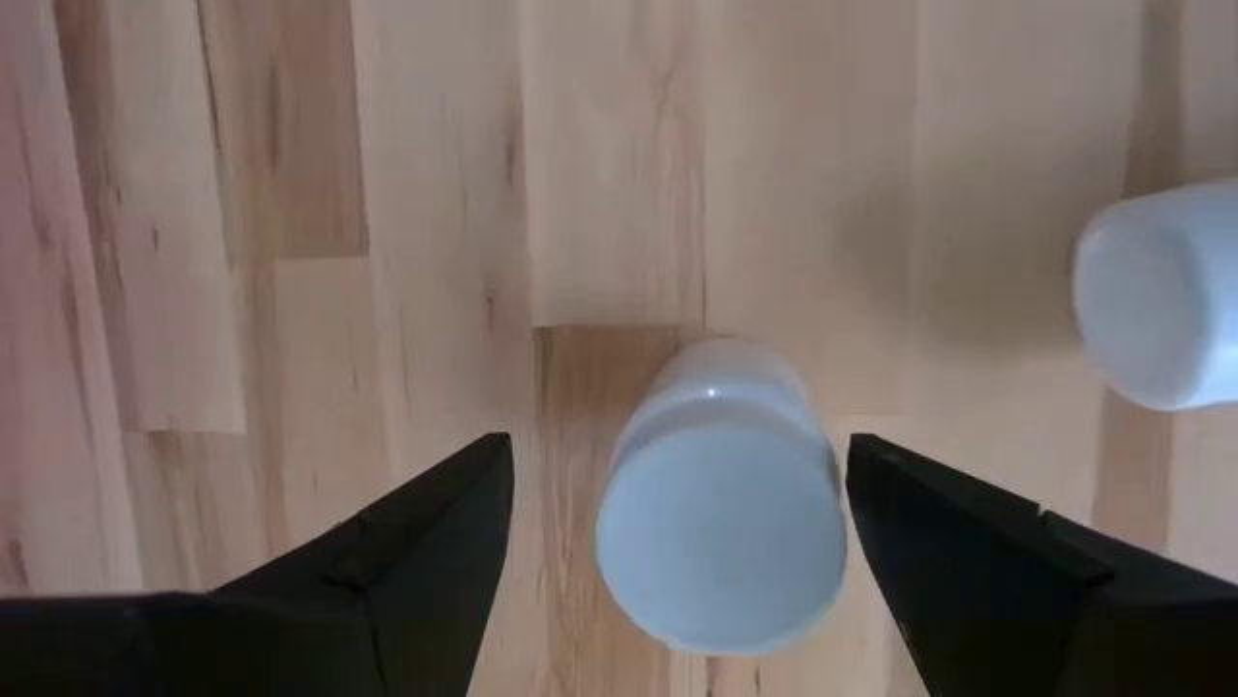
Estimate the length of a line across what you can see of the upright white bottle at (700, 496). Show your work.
Real size ≈ 3.3 cm
Endpoints: (604, 496), (840, 496)
Size in the image = 840 - 604 = 236 px
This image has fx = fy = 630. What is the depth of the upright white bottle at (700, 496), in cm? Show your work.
Distance = focal length * real size / size in the image = 630 * 3.3 / 236 = 8.8 cm
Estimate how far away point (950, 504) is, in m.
0.078
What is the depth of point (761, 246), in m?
0.149
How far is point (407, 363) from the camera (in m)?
0.168
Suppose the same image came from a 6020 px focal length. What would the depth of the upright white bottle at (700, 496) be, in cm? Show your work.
Distance = focal length * real size / size in the image = 6020 * 3.3 / 236 = 84.2 cm
